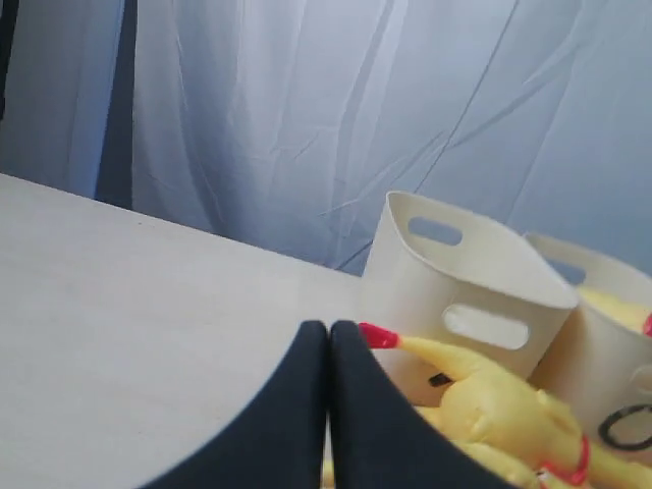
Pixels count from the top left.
Query: Tell me how much farther the gripper must advance to line up with the rubber chicken at (490, 406).
Result: 223 mm
Query: Quick one: in the hand's frame, is the rubber chicken at (490, 406) up or down from the tool line, and how far?
Result: down 206 mm
Query: What's the left-right separation from the fingertips to the rubber chicken at (490, 406)?
Result: right 130 mm
